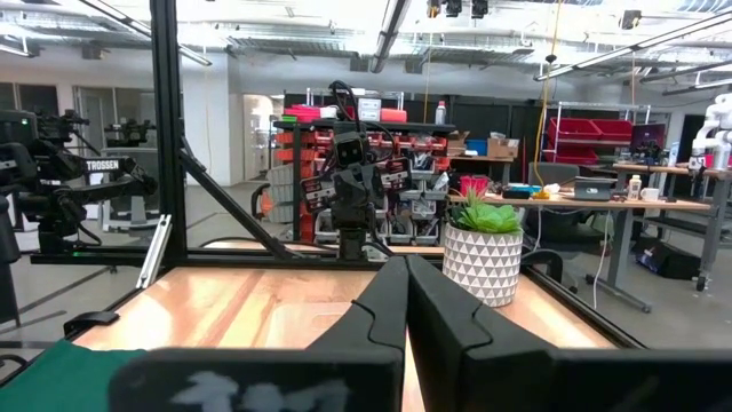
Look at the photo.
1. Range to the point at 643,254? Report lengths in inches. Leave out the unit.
139.8
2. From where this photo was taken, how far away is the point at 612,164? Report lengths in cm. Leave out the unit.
402.1
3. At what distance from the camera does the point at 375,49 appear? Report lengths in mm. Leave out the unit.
4891
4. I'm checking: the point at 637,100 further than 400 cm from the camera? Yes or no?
yes
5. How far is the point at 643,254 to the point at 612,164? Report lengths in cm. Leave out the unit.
104.1
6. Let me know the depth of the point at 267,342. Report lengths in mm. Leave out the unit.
486
